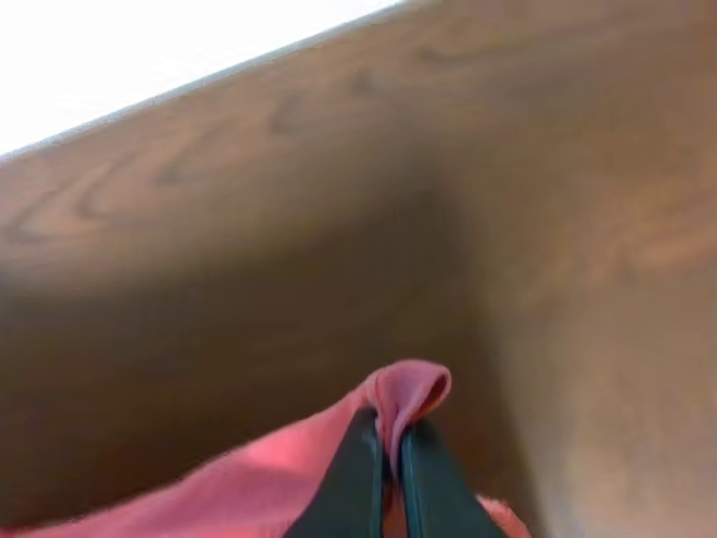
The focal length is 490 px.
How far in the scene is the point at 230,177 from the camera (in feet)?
1.717

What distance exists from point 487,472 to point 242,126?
1.389 ft

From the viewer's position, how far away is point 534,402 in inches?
16.05

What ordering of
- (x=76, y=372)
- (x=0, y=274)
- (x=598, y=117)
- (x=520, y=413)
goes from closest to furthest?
(x=520, y=413)
(x=598, y=117)
(x=76, y=372)
(x=0, y=274)

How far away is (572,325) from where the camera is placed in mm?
413

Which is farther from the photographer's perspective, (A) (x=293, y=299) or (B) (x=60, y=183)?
(B) (x=60, y=183)

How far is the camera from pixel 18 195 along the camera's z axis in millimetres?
587

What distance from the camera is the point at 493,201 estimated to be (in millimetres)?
452

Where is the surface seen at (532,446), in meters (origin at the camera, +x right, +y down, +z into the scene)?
(0.148, 0.150, 0.401)

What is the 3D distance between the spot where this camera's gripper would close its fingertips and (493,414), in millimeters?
351

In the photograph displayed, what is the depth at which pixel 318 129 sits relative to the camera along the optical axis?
510 millimetres

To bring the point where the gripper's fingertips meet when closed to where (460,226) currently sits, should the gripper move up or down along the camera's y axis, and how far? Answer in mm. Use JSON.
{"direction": "up", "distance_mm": 75}

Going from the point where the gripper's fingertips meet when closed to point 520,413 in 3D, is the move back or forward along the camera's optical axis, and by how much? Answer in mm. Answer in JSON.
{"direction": "forward", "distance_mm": 314}

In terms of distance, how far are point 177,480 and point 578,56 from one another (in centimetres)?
56.6

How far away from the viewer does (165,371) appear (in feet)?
1.628

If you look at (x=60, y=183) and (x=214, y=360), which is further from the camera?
(x=60, y=183)

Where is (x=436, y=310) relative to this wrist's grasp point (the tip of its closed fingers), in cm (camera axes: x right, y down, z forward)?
(6.7, 0.3, 34.9)

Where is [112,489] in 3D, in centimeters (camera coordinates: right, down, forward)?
(-23.8, 21.4, 48.4)

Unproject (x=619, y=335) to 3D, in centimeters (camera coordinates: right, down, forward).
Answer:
(22.4, 5.7, 40.2)

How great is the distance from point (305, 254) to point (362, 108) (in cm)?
16.4

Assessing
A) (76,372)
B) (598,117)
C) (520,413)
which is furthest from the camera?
(76,372)

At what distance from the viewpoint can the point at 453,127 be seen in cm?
47.6

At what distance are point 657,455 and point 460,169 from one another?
0.985 ft

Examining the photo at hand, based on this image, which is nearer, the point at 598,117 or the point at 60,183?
the point at 598,117

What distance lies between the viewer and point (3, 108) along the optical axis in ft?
1.652

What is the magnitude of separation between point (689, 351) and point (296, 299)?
1.152 feet

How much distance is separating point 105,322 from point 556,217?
0.468m
